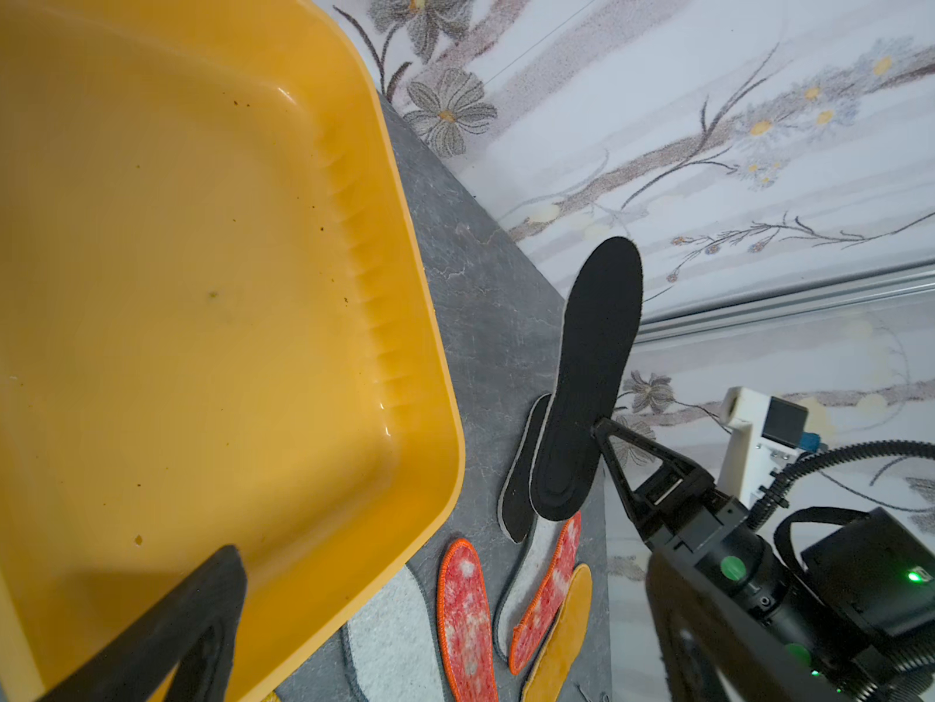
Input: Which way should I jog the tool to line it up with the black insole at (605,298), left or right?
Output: right
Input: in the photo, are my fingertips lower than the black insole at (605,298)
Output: yes
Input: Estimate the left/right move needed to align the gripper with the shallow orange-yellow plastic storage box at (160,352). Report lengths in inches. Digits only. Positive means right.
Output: -6.4
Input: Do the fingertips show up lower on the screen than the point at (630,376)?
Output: yes
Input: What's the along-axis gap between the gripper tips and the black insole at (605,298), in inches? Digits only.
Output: 9.6
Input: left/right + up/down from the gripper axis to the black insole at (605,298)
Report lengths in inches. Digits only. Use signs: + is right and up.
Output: 5.1, -1.0
